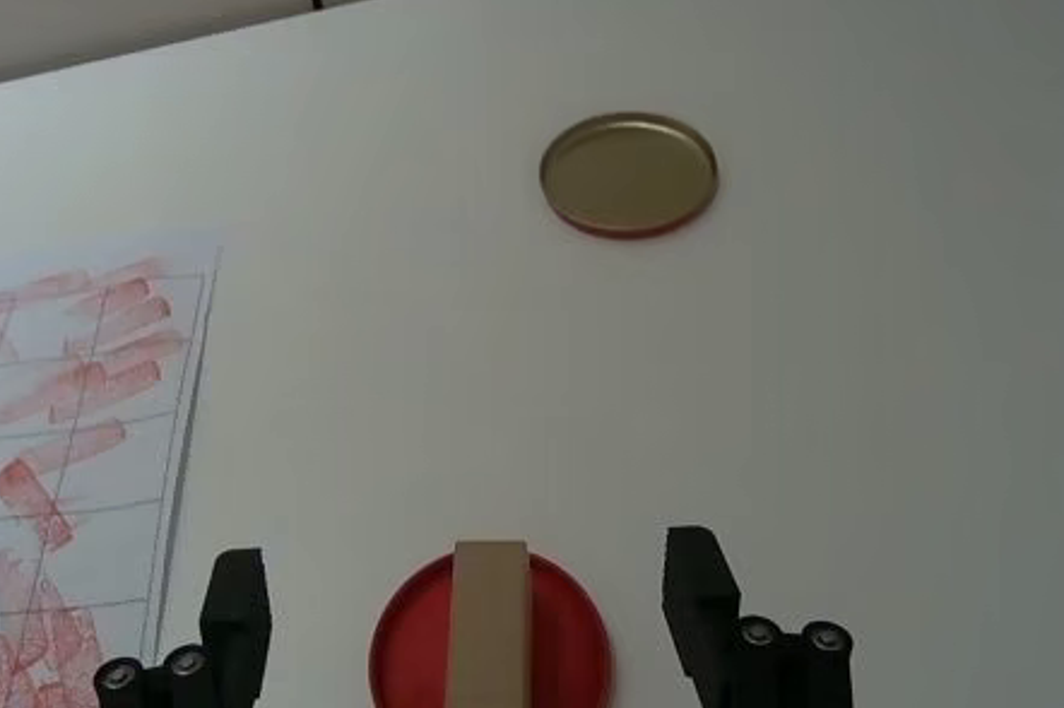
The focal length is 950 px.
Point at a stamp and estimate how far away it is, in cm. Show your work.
Location: (489, 641)
Edges: (451, 649), (530, 649)
Apparent size = 530 − 451 = 79 px
Real size ≈ 1.9 cm
Depth = focal length × real size / apparent size = 950 × 1.9 / 79 = 22.8 cm
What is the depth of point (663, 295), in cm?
33.6
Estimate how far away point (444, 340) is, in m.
0.335
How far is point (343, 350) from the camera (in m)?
0.338
